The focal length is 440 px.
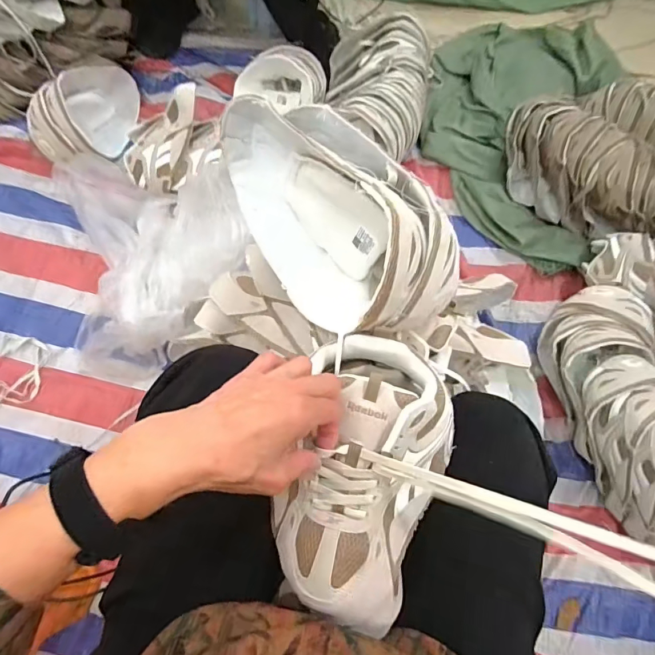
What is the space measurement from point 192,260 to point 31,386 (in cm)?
40.5

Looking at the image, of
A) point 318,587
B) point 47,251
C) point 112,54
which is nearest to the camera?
point 318,587

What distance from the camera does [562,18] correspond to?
1256 millimetres

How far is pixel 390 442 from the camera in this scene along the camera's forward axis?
35.0 cm

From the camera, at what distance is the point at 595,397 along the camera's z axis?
2.308ft

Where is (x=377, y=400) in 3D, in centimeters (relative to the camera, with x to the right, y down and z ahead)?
(4.2, 6.1, 37.0)

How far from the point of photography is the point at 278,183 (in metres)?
0.451

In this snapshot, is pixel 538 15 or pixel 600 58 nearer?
pixel 600 58

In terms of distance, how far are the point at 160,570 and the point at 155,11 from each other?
124.7 centimetres

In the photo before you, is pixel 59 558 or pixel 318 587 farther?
pixel 318 587

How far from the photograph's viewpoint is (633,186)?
2.695 feet

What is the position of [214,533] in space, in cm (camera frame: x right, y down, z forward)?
(-10.1, 18.4, 39.2)

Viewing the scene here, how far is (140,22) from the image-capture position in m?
1.078

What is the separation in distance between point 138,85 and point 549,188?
0.997m

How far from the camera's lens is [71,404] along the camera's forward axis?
2.702 ft

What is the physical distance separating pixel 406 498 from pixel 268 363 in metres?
0.169

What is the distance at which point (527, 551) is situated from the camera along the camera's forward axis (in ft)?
1.272

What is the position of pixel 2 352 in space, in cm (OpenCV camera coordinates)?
(-62.1, 4.7, 83.7)

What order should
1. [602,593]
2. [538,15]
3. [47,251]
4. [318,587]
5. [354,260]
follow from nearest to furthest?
[318,587]
[354,260]
[602,593]
[47,251]
[538,15]

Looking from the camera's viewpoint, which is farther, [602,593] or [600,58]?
[600,58]

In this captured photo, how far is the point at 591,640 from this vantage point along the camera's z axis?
2.377ft

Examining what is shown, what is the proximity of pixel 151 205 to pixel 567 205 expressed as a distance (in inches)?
33.81

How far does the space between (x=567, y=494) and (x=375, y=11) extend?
4.161 ft
